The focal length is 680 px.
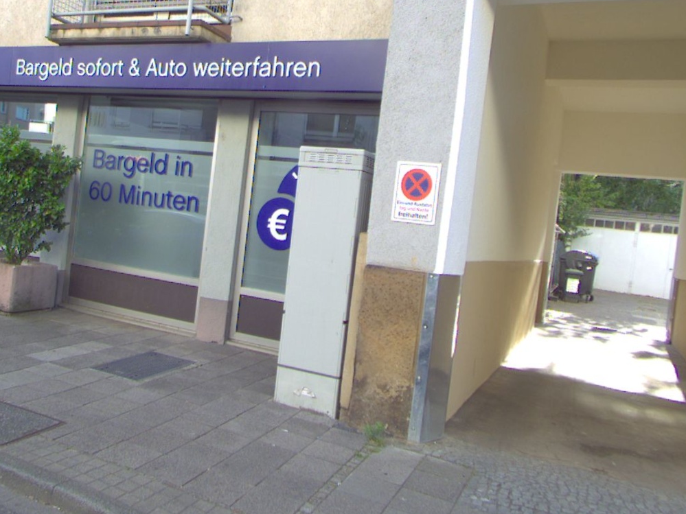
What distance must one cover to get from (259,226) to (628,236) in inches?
963

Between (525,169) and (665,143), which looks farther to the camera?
(665,143)

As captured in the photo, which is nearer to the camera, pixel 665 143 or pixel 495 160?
pixel 495 160

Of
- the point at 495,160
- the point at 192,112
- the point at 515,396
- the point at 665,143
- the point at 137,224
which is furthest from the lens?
the point at 665,143

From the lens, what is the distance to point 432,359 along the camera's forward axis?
4.67m

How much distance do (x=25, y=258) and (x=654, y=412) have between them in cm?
660

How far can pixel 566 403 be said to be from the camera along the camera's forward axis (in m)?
6.90

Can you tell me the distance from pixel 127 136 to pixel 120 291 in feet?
7.00

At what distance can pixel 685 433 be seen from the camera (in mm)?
6389

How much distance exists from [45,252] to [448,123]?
16.8 ft

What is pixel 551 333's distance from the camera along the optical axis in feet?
42.5

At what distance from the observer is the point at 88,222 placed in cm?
778

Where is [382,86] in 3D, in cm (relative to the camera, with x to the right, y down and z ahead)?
(31, -139, 577)

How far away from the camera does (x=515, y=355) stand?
9.49 m

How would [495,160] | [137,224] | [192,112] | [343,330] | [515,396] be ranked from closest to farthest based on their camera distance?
[343,330] < [495,160] < [515,396] < [137,224] < [192,112]

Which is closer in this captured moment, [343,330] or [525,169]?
[343,330]

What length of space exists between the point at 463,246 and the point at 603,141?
10370mm

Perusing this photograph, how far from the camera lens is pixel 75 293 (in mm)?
7546

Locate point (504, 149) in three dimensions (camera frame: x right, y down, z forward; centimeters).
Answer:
(148, -98, 666)

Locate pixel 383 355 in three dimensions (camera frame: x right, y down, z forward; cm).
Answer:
(26, 65, 477)

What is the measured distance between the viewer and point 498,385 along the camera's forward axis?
733 centimetres

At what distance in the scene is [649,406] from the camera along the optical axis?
731cm

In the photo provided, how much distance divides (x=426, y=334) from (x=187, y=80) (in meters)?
3.44
